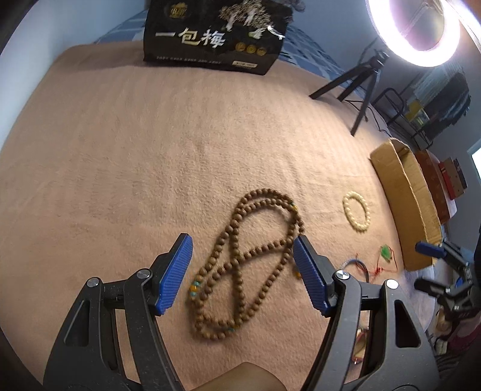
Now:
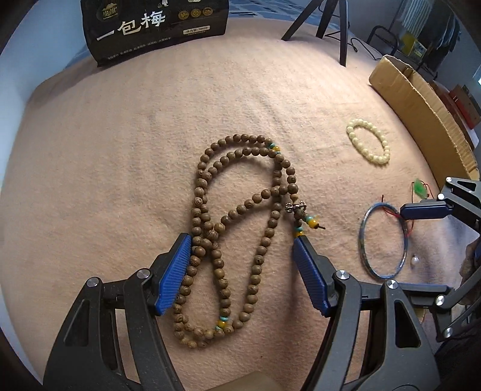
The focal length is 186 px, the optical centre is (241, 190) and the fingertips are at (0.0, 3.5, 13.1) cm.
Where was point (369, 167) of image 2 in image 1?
[352, 232]
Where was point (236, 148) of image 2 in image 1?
[267, 198]
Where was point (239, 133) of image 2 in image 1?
[272, 188]
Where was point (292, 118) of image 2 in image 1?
[308, 183]
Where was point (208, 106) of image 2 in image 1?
[249, 154]
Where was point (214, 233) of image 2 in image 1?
[240, 258]
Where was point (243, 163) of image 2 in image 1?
[270, 212]
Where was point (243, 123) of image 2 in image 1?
[274, 179]
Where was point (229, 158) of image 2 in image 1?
[261, 204]
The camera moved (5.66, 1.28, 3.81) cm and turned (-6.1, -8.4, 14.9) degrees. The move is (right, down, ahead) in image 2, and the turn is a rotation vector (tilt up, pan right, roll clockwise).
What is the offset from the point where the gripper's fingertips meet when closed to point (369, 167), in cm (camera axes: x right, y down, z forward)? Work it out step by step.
Match in image 1: (352, 232)
Lens distortion: too large to triangulate
Depth by eye ≈ 14.9 cm
Right of the camera ≈ 12.6 cm
Down from the camera ≈ -2.2 cm
From the fingertips = (right, down, depth) − fingertips = (12.6, -2.2, 14.9) − (0.0, 3.5, 13.1) = (12.6, -5.7, 1.8) cm
Between the fingers? no
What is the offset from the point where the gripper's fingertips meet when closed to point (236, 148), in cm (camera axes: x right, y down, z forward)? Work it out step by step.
Match in image 1: (267, 198)
Lens distortion: small
Without the rotation = (267, 198) rotated by (6.1, 8.4, -14.9) degrees = (294, 167)
Shift in x = 294 − 236 = 58 px
Pixels from centre = 294 − 241 = 53 px
Depth = (focal length × move right − pixels from centre × move ahead) ÷ shift = (186 × 5.66 − 53 × 3.81) ÷ 58 = (1052.76 − 201.93) ÷ 58 = 850.83 ÷ 58 = 14.7 cm
Right of the camera = (x − centre x) × depth ÷ focal length = (236 − 241) × 14.7 ÷ 186 = -0.4 cm
Down from the camera = (y − centre y) × depth ÷ focal length = (148 − 190) × 14.7 ÷ 186 = -3.3 cm
From the fingertips = (right, down, depth) − fingertips = (-0.4, -3.3, 14.7) − (0.0, 3.5, 13.1) = (-0.4, -6.8, 1.6) cm
Between the fingers? no
